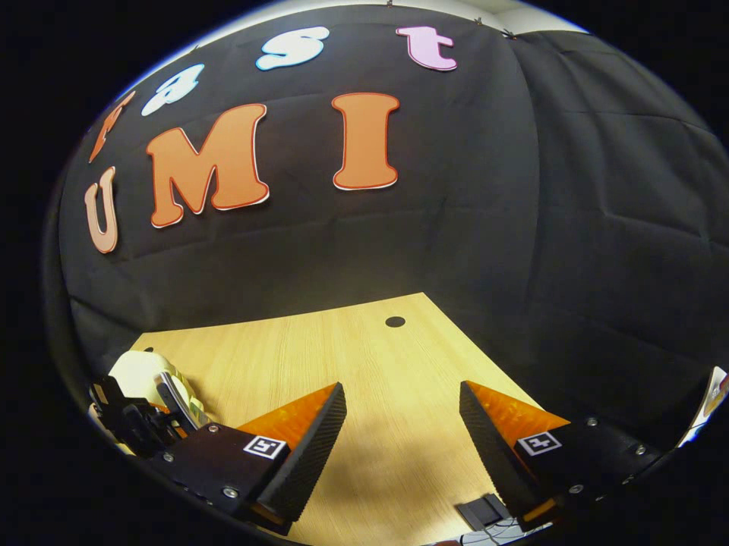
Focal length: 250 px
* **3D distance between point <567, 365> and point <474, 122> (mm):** 936
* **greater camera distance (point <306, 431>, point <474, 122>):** point <474, 122>
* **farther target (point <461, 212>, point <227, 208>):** point <461, 212>
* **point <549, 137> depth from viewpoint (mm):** 441
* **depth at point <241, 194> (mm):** 504
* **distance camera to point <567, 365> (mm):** 557
